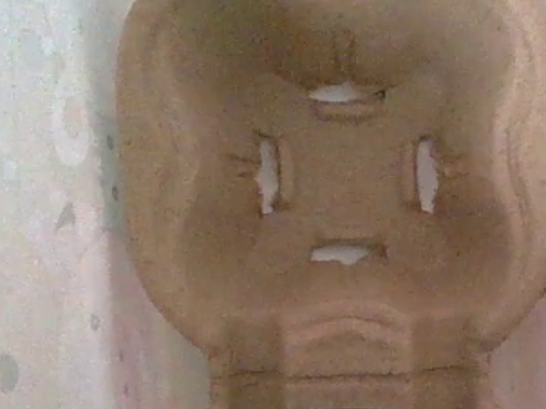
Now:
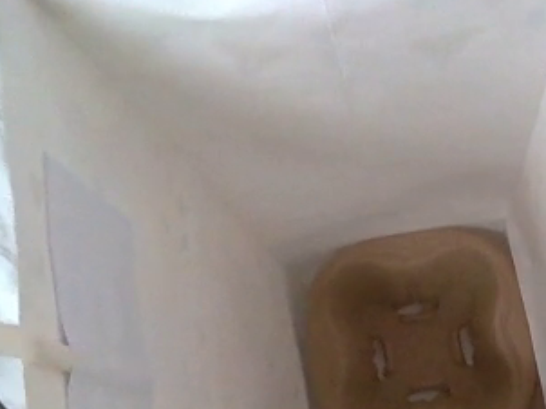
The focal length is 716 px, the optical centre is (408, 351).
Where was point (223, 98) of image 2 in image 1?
out of view
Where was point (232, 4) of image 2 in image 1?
out of view
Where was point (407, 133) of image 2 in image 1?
out of view
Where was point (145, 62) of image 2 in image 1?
out of view
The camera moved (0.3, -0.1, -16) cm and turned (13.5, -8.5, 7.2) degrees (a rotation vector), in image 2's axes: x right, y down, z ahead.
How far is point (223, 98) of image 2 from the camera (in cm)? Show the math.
Same point in image 1: out of view, so can't triangulate
Depth ≈ 18.0 cm
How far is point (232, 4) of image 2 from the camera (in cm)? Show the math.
Same point in image 1: out of view, so can't triangulate
Depth ≈ 14.7 cm
